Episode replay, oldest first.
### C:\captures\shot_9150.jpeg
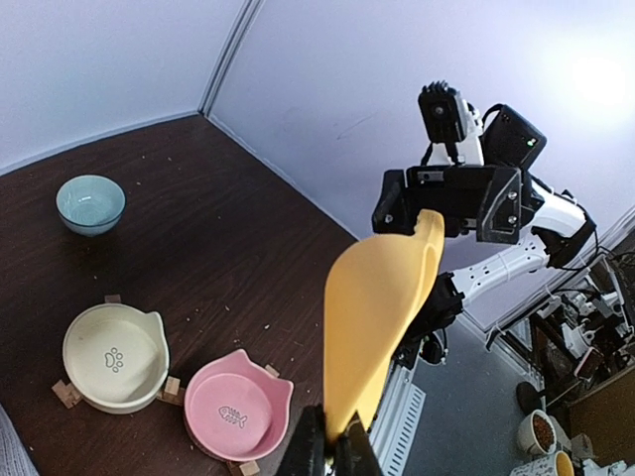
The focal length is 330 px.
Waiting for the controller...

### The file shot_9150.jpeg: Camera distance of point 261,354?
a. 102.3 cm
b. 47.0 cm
b. 47.0 cm

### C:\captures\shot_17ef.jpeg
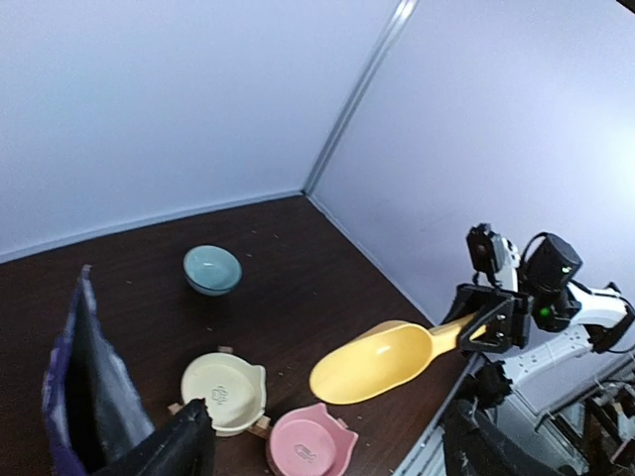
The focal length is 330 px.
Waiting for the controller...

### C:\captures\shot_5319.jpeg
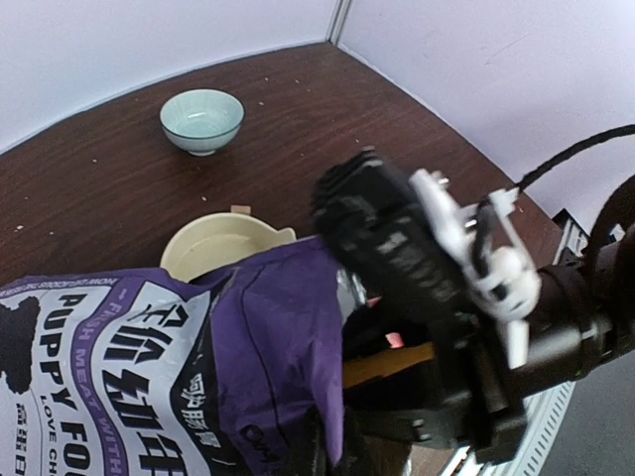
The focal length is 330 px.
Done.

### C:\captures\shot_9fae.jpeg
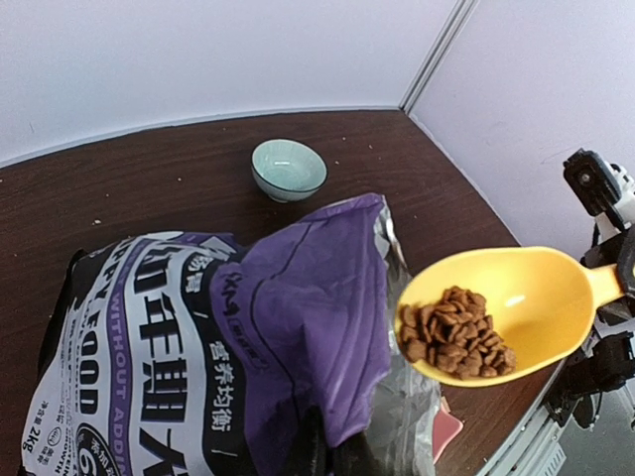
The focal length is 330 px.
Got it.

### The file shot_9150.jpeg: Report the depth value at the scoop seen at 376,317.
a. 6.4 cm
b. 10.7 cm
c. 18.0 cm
b. 10.7 cm

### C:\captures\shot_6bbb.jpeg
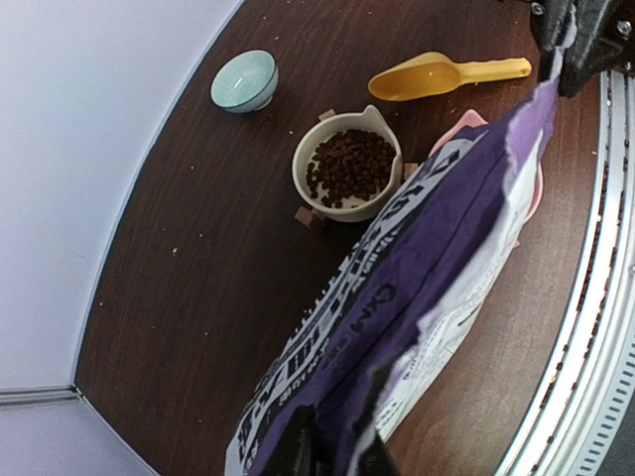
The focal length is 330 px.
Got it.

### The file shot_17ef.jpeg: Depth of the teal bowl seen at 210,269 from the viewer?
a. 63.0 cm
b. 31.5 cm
a. 63.0 cm

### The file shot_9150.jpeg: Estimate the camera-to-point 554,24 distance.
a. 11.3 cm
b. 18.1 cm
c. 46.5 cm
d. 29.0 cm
c. 46.5 cm

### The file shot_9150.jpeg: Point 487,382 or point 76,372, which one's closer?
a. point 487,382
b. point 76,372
b. point 76,372

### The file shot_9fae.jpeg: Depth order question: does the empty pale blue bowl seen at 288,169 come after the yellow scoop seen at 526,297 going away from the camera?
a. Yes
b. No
a. Yes

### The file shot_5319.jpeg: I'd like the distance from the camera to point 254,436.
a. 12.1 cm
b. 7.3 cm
a. 12.1 cm

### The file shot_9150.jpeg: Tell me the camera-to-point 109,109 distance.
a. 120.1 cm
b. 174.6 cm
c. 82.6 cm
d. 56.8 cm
d. 56.8 cm

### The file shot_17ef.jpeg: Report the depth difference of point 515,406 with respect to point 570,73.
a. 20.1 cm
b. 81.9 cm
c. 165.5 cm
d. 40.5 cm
a. 20.1 cm

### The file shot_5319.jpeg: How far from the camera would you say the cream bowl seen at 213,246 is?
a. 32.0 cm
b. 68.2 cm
a. 32.0 cm

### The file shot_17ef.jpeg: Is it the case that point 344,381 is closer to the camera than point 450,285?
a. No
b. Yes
b. Yes

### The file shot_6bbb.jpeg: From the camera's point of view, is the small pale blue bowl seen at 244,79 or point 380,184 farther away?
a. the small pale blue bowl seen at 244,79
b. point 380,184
a. the small pale blue bowl seen at 244,79

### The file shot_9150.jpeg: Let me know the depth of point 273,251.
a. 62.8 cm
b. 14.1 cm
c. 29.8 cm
a. 62.8 cm

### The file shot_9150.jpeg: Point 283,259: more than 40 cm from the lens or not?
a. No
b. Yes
b. Yes

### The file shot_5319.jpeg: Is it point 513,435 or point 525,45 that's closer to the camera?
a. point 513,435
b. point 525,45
a. point 513,435

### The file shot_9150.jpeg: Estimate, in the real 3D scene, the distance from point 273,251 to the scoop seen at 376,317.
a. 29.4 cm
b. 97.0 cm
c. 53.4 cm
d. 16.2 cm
c. 53.4 cm

